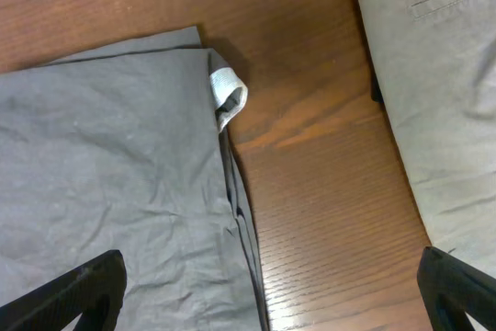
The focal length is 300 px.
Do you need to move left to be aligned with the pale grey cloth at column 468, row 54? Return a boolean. false
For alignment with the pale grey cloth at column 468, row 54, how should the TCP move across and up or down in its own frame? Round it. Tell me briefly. Shift 6 inches right and 2 inches up.
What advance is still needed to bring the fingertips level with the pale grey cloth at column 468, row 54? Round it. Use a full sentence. The remaining forward travel before the fingers are even with the pale grey cloth at column 468, row 54 is 7 inches.
